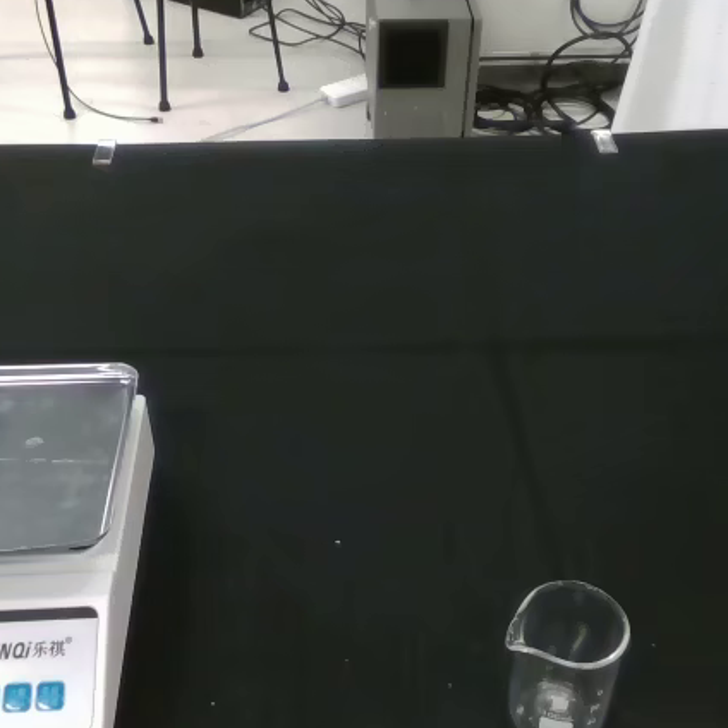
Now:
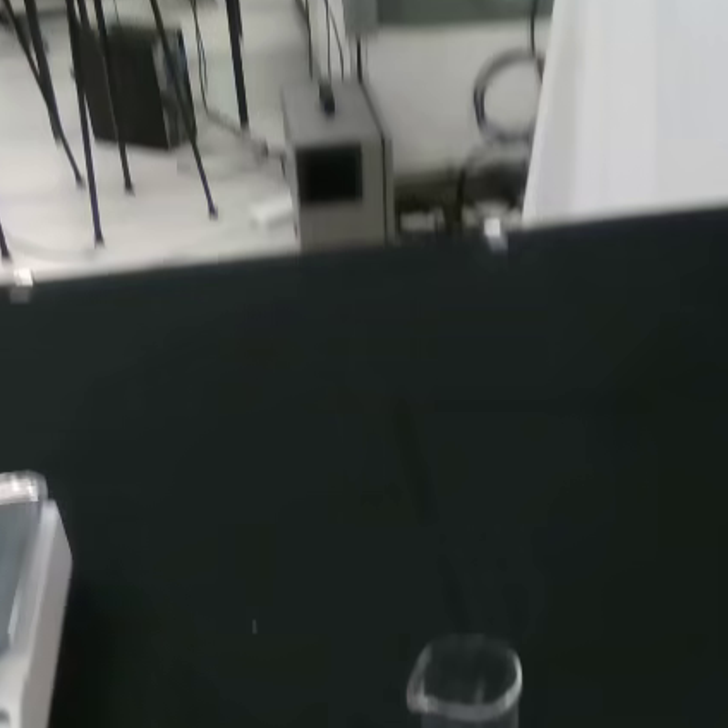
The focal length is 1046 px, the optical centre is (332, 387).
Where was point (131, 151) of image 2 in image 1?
[203, 13]
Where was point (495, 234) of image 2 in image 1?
[604, 140]
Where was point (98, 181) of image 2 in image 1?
[168, 43]
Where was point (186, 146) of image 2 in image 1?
[260, 13]
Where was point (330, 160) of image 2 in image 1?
[414, 40]
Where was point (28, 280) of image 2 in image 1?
[110, 148]
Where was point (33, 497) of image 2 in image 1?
[124, 380]
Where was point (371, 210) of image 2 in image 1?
[452, 98]
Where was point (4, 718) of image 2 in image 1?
[92, 614]
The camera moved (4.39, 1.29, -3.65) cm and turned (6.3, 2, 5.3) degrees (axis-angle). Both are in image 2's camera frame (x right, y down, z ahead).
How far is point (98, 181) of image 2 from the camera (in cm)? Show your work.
Match in image 1: (168, 43)
Lens distortion: small
Without the rotation = (168, 43) rotated by (-6.3, -2, -5.3) degrees = (110, 182)
Disparity in x = 110 − 98 = 12 px
Pixels from centre = 110 − 332 = -222 px
Depth = (focal length × move right − pixels from centre × move ahead) ÷ disparity = (1046 × 4.39 − (-222) × (-3.65)) ÷ 12 = (4591.94 − 810.3) ÷ 12 = 3781.64 ÷ 12 = 315.1 cm
